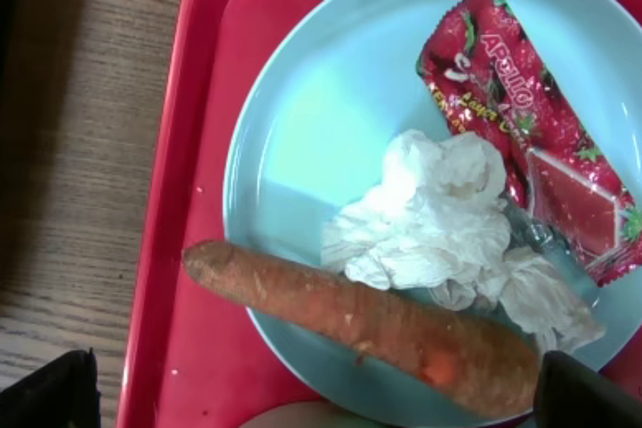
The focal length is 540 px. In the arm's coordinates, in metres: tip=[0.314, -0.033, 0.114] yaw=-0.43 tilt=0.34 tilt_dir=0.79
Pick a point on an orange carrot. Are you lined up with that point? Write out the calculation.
Orange carrot: at (461, 352)
Where the gripper would land: (286, 250)
Offset right in the image ≈ 0.062 m
Offset up in the image ≈ -0.037 m
Image right, in the arm's axes = (cos(yaw), sin(yaw)) = (cos(-0.43), sin(-0.43)) = (0.909, -0.417)
Image up, in the arm's axes = (-sin(yaw), cos(yaw)) = (0.417, 0.909)
Move = offset right * image right + offset up * image up = 0.062 * (0.909, -0.417) + (-0.037) * (0.417, 0.909) = (0.041, -0.059) m
Goal = tip + move = (0.314, -0.033) + (0.041, -0.059) = (0.355, -0.092) m
Length of the move = sqrt(0.041^2 + (-0.059)^2) = 0.072 m
Lined up (within 0.02 m)? 0.072 >= 0.02, so no
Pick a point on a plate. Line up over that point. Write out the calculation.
Plate: at (340, 96)
Where the gripper would land: (286, 250)
Offset right in the image ≈ 0.022 m
Offset up in the image ≈ 0.054 m
Image right, in the arm's axes = (cos(yaw), sin(yaw)) = (cos(-0.43), sin(-0.43)) = (0.909, -0.417)
Image up, in the arm's axes = (-sin(yaw), cos(yaw)) = (0.417, 0.909)
Move = offset right * image right + offset up * image up = 0.022 * (0.909, -0.417) + 0.054 * (0.417, 0.909) = (0.043, 0.040) m
Goal = tip + move = (0.314, -0.033) + (0.043, 0.040) = (0.357, 0.007) m
Length of the move = sqrt(0.043^2 + 0.040^2) = 0.059 m
Lined up before moving (within 0.02 m)? 0.059 >= 0.02, so no
